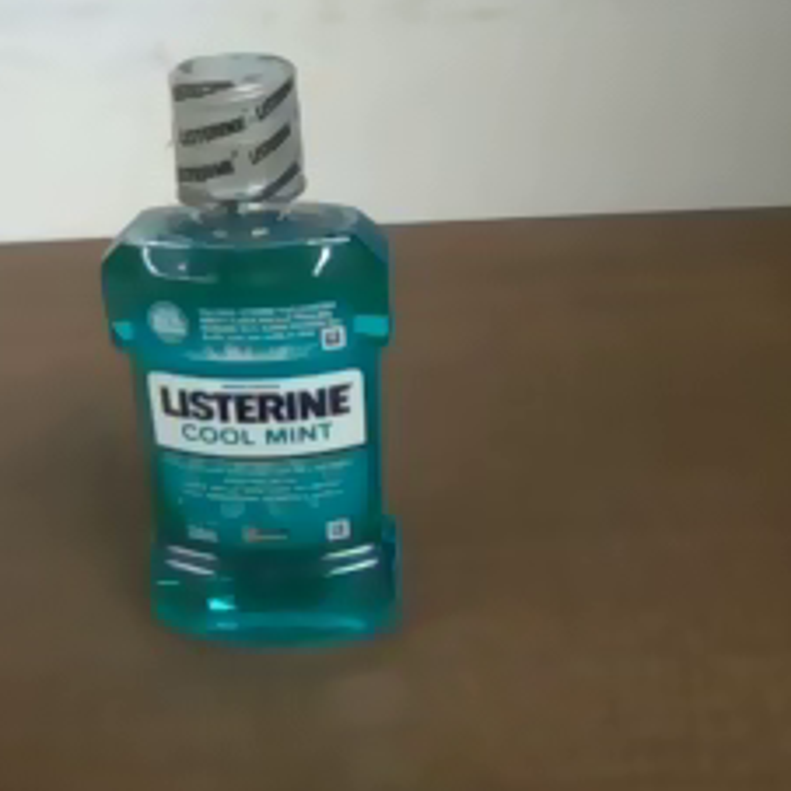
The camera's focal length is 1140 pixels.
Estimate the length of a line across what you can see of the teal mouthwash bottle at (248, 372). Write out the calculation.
Physical size: about 17.3 cm
Opposite edges: (239, 56), (256, 637)
Size in the image = sqrt((256 - 239)^2 + (637 - 56)^2) = 581 px
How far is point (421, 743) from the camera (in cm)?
31.6
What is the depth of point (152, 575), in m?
0.357
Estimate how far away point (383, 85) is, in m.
0.602
